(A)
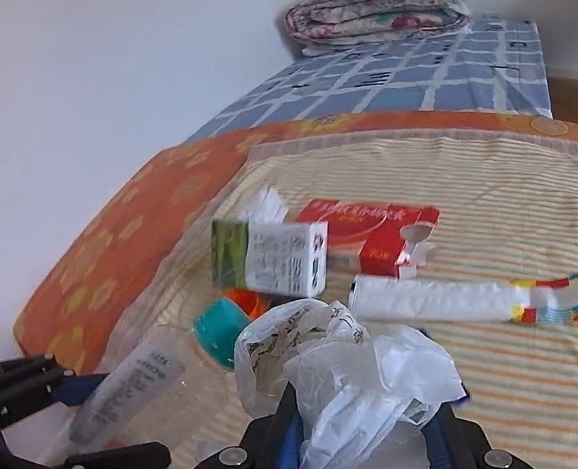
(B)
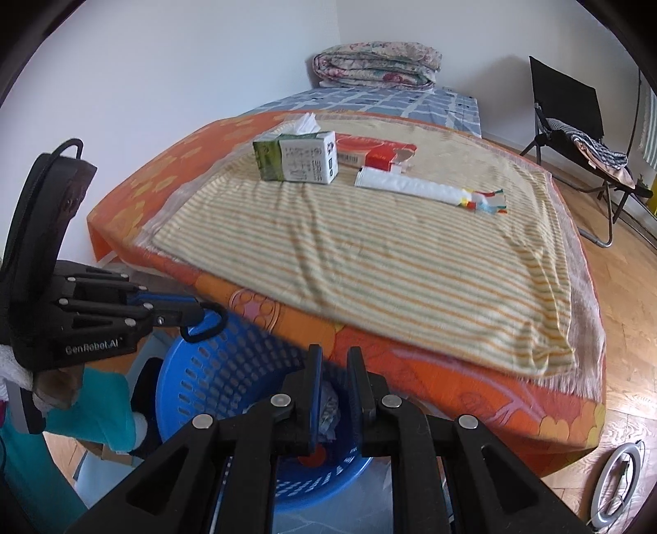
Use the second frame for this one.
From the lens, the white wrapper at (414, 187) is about 28.7 centimetres away.
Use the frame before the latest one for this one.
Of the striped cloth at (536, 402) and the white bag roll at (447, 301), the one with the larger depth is the white bag roll.
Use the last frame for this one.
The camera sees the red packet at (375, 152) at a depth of 31.9 centimetres.
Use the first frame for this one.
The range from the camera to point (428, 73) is 83.0 centimetres.
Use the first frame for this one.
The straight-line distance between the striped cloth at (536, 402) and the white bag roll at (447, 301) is 10.9 centimetres.
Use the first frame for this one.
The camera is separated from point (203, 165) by 76.6 centimetres.
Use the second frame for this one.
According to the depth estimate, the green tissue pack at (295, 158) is 29.4 centimetres from the camera.
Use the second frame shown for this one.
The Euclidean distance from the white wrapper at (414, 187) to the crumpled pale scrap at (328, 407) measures 36.0 centimetres.
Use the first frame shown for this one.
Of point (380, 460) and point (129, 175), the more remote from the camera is point (129, 175).
